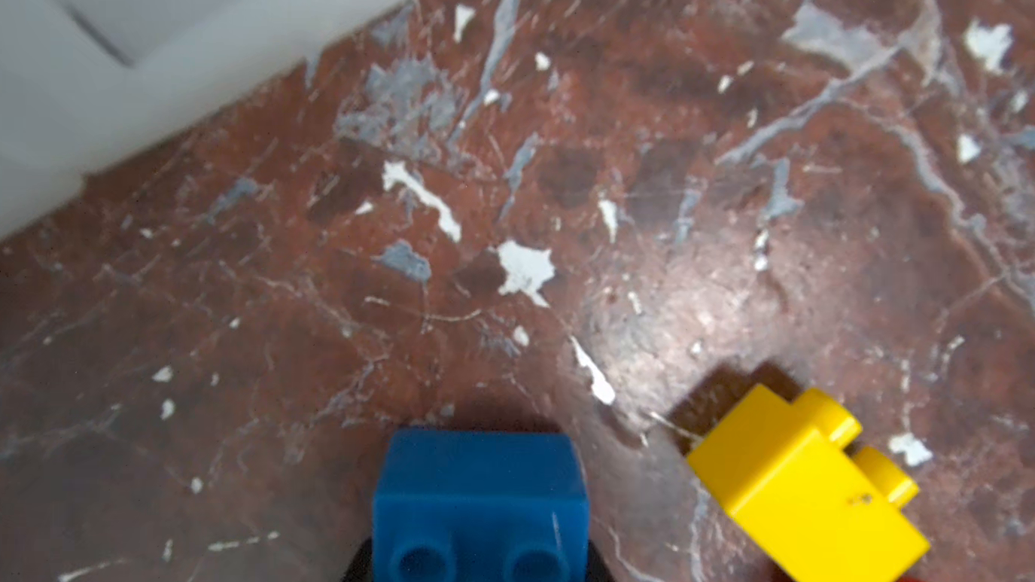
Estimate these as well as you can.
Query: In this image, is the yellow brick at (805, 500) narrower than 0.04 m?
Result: yes
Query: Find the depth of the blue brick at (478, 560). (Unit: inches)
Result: ~2.9 in
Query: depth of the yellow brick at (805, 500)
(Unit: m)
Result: ~0.081 m
